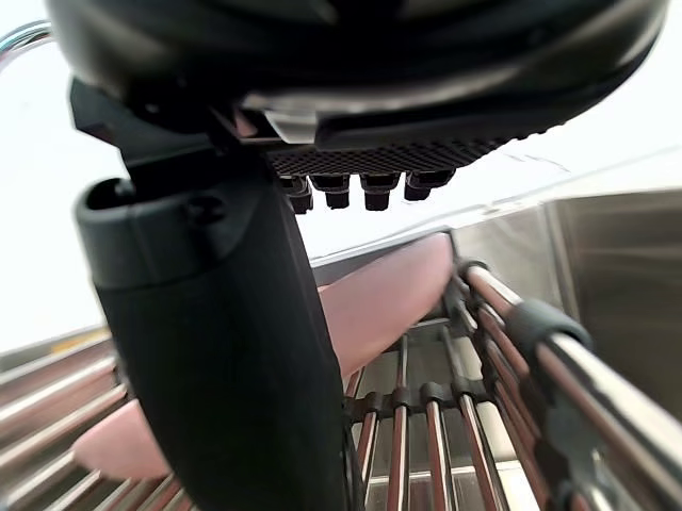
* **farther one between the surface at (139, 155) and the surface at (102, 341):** the surface at (102, 341)
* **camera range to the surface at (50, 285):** 52.8 centimeters
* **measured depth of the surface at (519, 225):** 22.8 centimeters
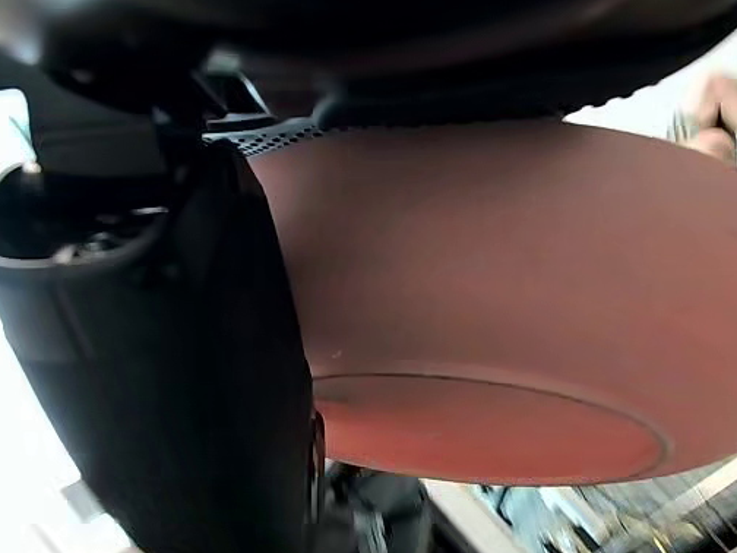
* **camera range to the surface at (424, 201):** 7.4 centimeters
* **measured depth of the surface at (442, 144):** 7.6 centimeters
